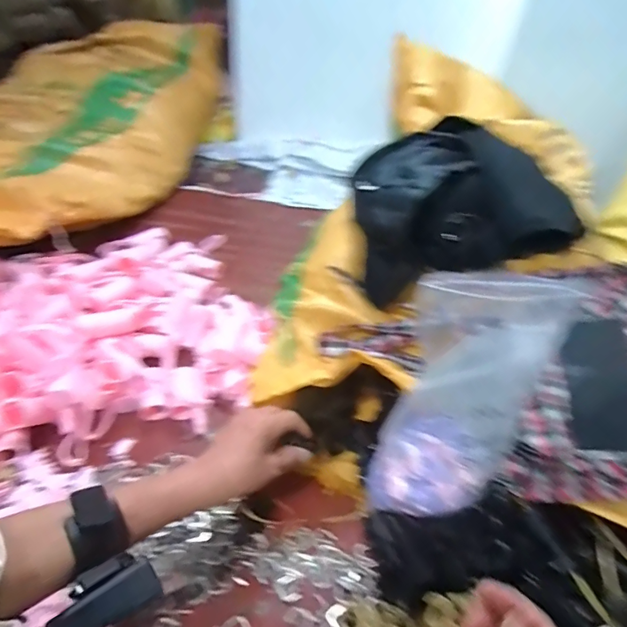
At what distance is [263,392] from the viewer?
44.2 cm

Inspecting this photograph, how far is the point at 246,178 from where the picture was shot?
40.88 inches

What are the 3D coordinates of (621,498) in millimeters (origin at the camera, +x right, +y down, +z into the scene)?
(307, 183, 419)

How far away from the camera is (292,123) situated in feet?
4.72

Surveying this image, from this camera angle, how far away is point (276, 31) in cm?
111.5

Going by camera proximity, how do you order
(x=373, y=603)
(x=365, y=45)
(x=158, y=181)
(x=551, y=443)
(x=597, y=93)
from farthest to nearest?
(x=365, y=45) → (x=597, y=93) → (x=158, y=181) → (x=551, y=443) → (x=373, y=603)

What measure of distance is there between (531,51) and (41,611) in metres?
1.20

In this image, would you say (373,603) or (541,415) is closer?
(373,603)

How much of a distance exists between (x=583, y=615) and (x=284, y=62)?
53.16 inches

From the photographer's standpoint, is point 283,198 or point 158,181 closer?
point 158,181

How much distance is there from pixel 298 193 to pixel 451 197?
55.4 centimetres

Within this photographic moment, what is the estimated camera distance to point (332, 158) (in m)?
1.06

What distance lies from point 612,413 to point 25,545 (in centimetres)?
64.6

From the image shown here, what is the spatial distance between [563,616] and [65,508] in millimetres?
414

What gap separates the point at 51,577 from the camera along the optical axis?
0.28 m

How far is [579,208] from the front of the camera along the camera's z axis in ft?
1.96

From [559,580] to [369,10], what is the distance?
150.3 cm

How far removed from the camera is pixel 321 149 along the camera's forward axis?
3.463ft

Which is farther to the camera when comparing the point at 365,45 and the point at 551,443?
the point at 365,45

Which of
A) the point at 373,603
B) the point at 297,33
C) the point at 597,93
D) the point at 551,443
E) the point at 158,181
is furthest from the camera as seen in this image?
the point at 297,33

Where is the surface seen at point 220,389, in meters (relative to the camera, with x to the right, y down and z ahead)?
(-0.119, 0.097, 0.537)

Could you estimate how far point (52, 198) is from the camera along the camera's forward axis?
0.64 m

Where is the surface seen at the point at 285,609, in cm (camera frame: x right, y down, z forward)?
(-2.5, 27.1, 38.7)
